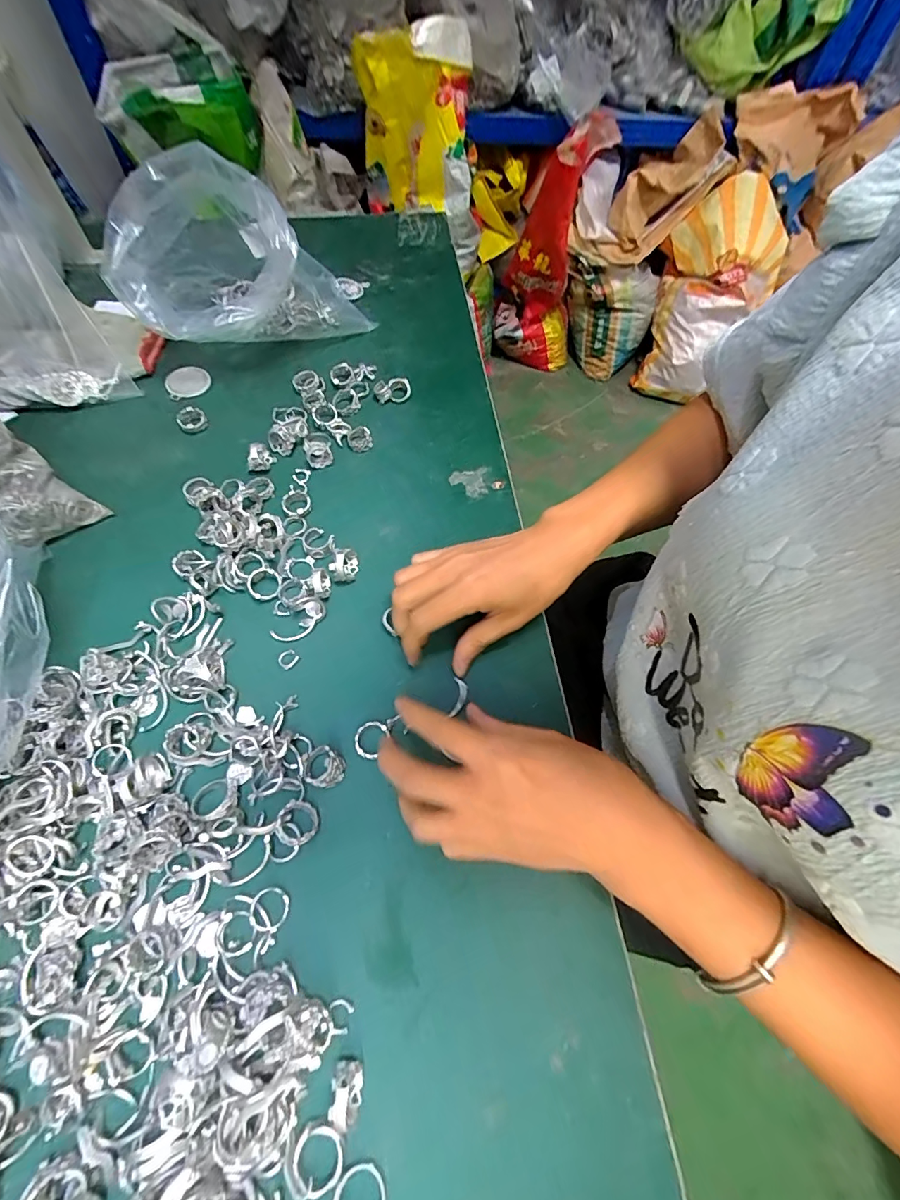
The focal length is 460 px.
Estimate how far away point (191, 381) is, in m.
0.441
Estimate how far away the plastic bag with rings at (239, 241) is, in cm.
43.6
